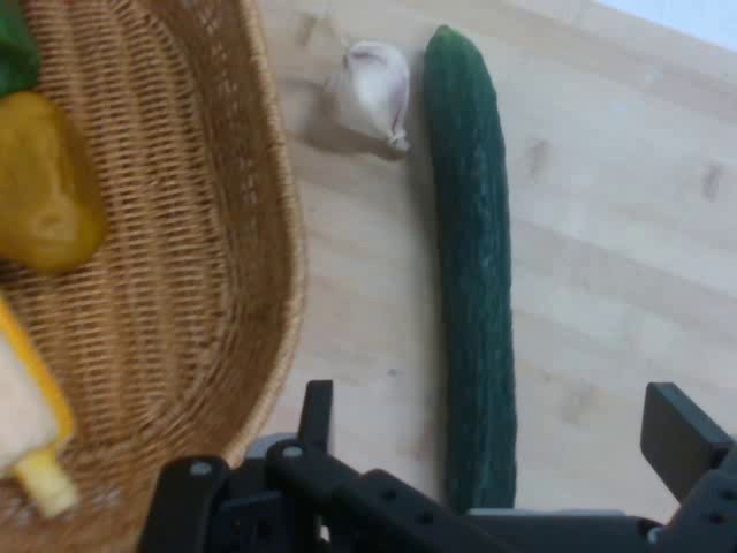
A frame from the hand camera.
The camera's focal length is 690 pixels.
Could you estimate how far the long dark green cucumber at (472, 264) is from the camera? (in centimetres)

34.8

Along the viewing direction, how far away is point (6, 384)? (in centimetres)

30.2

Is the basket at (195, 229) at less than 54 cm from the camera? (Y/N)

Y

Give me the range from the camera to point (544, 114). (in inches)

15.5

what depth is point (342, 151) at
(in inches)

15.4

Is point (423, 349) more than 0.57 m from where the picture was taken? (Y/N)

N

